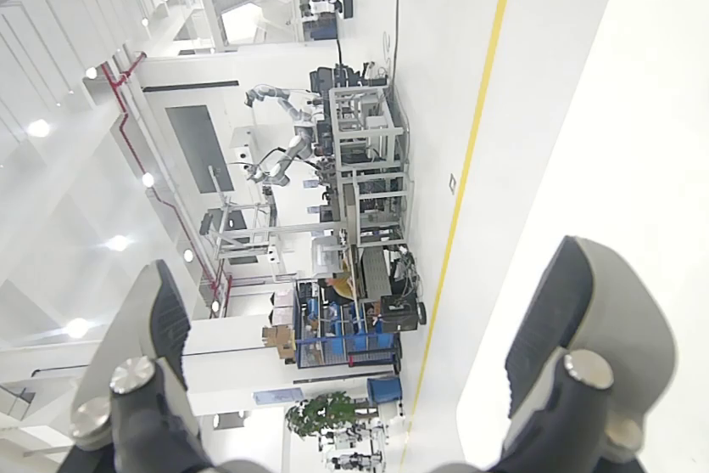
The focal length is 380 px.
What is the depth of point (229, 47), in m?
6.632
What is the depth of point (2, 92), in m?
3.809
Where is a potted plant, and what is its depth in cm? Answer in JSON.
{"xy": [332, 409], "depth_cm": 590.0}
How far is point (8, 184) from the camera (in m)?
4.409
